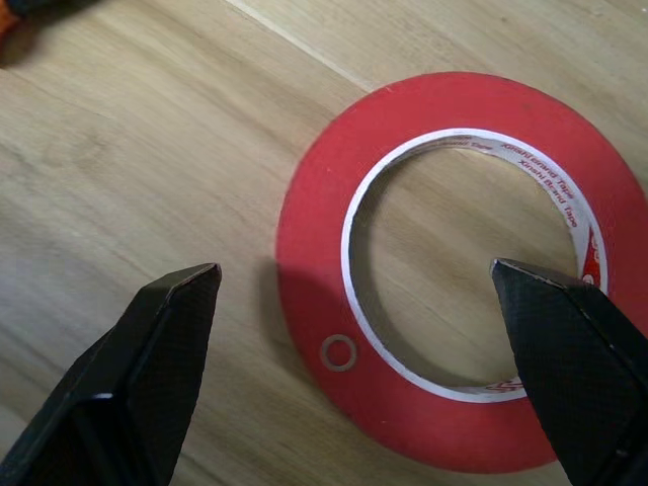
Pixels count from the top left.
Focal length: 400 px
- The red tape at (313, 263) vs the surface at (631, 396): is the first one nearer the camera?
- no
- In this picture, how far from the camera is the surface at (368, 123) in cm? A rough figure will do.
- ~12cm
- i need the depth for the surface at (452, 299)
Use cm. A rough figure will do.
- ~13cm
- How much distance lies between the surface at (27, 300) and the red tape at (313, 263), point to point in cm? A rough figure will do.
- ~9cm
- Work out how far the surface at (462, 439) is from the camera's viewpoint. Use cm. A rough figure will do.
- ~11cm
